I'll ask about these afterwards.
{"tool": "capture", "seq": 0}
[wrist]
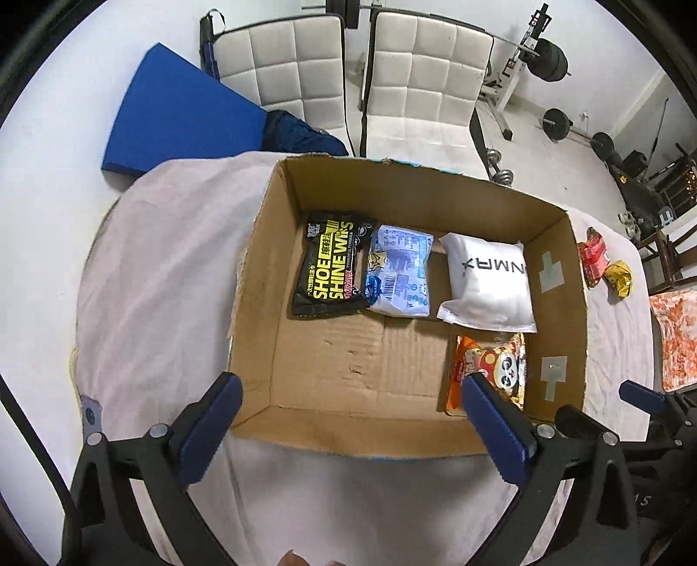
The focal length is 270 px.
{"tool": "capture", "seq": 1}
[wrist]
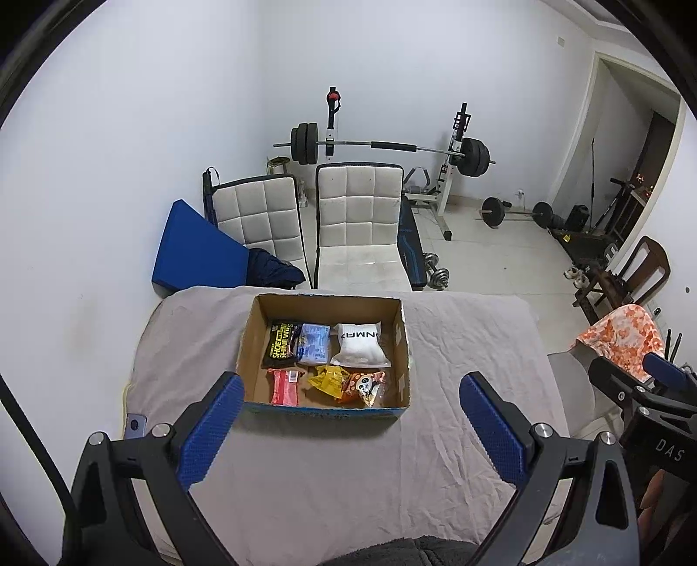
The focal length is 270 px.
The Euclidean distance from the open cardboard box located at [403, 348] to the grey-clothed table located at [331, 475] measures 303 millimeters.
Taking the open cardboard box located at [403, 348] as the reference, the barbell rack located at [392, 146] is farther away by 1138 millimeters.
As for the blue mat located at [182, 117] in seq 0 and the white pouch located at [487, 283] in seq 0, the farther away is the blue mat.
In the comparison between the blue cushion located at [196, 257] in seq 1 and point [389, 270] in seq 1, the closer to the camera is the blue cushion located at [196, 257] in seq 1.
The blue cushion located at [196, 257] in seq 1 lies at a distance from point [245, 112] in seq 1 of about 1030 millimeters.
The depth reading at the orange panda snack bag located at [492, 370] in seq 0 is 232 millimeters.
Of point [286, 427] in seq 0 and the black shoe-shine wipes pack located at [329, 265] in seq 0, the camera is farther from the black shoe-shine wipes pack located at [329, 265] in seq 0.
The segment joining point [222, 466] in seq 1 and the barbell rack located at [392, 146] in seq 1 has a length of 1976 millimeters.
